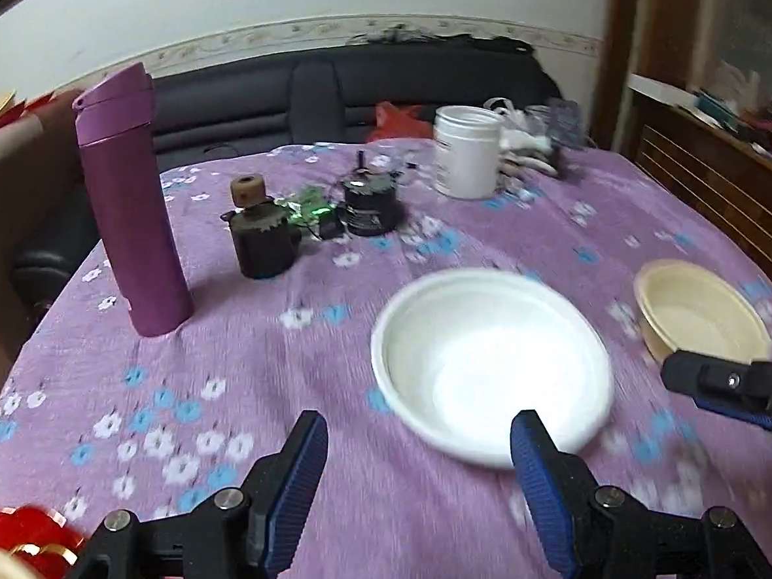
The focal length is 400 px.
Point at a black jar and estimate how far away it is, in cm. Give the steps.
Location: (369, 200)
Edges: (343, 194), (396, 194)
Size in pixels = 396 - 343 = 53 px
Real size ≈ 5.7 cm
Depth = focal length · real size / size in pixels = 400 · 5.7 / 53 = 43.0 cm
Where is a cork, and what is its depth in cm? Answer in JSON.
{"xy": [248, 191], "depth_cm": 33.2}
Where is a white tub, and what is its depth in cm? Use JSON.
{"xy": [466, 151], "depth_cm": 45.7}
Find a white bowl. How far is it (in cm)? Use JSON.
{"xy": [491, 367], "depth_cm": 28.8}
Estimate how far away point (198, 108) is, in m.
1.155
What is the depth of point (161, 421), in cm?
24.2
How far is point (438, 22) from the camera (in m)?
1.337
